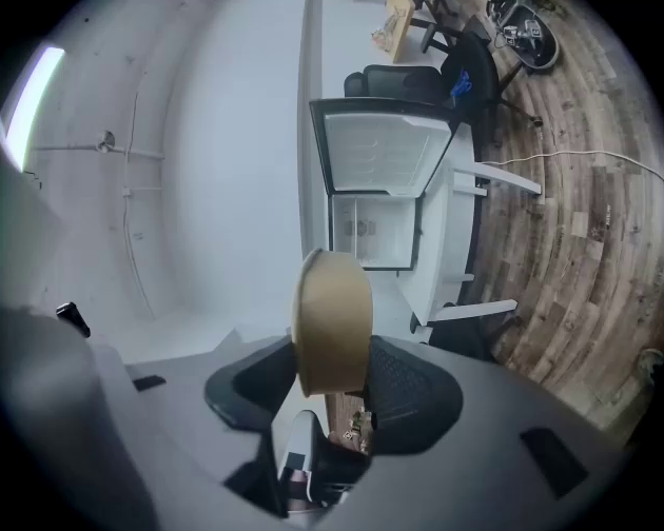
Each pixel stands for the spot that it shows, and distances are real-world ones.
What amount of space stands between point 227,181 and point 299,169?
2.060 ft

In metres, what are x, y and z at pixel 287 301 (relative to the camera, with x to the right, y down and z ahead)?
(-0.385, 0.313, 1.324)

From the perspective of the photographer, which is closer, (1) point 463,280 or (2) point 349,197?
(2) point 349,197

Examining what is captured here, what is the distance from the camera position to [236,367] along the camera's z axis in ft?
0.203

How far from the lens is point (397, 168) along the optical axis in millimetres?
538

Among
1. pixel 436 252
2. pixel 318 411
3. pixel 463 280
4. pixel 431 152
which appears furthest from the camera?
pixel 318 411

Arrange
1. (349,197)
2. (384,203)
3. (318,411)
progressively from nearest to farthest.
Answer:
(349,197), (384,203), (318,411)

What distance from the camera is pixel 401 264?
84.3cm

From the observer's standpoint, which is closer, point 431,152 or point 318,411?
point 431,152

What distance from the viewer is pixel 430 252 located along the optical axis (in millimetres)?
675

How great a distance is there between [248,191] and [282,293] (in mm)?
874

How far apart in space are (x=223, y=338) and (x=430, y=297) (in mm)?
1547

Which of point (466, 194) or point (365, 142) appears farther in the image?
point (466, 194)

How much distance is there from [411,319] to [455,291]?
51.7cm

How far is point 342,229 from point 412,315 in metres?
0.871

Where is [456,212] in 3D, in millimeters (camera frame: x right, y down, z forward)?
(993, -423, 1035)

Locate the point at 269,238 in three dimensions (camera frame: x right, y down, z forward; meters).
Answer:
(-0.487, -0.208, 1.180)

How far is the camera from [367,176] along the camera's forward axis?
0.603 metres

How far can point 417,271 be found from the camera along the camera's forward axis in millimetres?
805

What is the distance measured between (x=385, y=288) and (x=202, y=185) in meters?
1.845

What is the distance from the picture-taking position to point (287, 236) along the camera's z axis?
3.798 feet

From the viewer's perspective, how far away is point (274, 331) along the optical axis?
1.217 m

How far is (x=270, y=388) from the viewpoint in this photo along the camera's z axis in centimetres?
8.0
